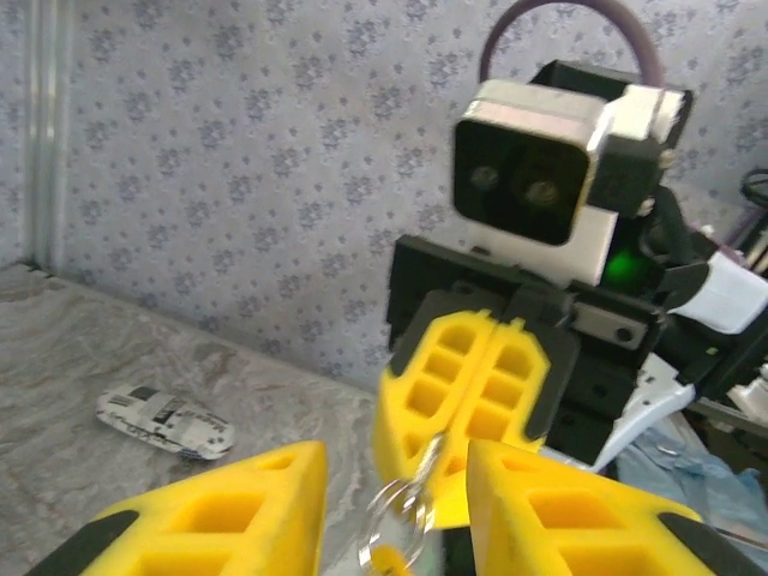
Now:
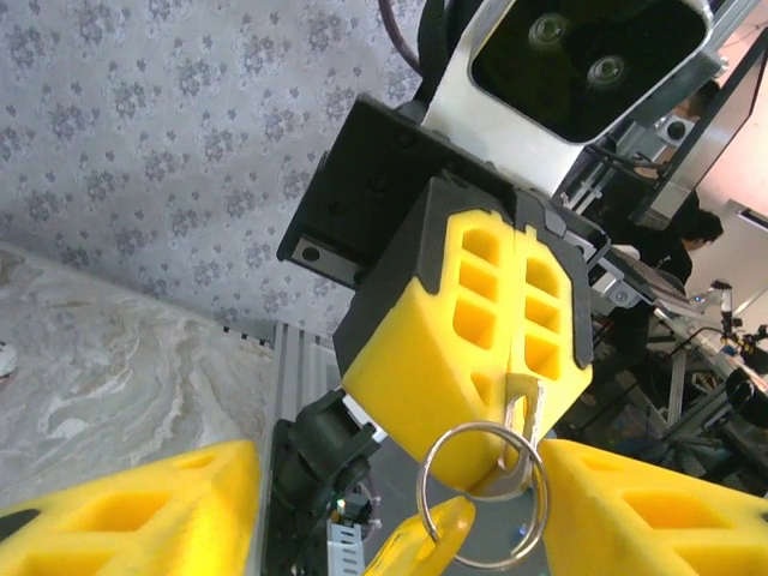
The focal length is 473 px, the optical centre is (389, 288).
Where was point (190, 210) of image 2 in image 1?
[359, 300]
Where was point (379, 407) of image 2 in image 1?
moved
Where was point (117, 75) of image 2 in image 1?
[300, 198]
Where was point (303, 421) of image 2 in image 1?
hidden
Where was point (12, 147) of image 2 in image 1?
[229, 263]
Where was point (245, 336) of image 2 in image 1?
hidden
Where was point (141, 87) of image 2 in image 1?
[318, 204]
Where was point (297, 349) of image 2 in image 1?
hidden
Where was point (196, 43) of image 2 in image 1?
[359, 163]
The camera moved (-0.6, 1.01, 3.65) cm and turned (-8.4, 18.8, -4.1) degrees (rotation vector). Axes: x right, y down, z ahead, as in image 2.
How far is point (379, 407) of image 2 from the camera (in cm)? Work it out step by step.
In image 1: it moved, so can't triangulate
Estimated depth: about 10.5 cm
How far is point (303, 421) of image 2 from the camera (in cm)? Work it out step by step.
In image 1: hidden, so can't triangulate
Estimated depth: about 47.3 cm
